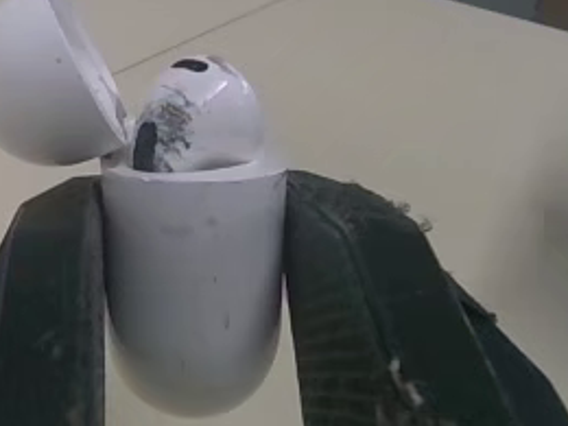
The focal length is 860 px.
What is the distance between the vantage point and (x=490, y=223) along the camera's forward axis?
13.85 inches

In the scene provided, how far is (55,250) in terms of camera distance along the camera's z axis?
74mm

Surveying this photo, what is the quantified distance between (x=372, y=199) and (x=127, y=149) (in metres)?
0.025

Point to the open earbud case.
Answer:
(191, 317)

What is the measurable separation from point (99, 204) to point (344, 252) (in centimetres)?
2.6

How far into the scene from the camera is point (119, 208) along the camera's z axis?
8.6 centimetres

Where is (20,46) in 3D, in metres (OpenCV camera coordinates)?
(-0.026, -0.017, 0.083)

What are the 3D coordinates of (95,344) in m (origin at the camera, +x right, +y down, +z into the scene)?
(-0.015, 0.010, 0.068)

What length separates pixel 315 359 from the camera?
83 mm

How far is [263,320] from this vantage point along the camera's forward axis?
0.093 meters

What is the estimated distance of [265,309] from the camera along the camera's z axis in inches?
3.64

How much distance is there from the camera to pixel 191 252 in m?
0.086

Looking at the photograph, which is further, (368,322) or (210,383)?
(210,383)

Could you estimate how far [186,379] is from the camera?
3.57 inches
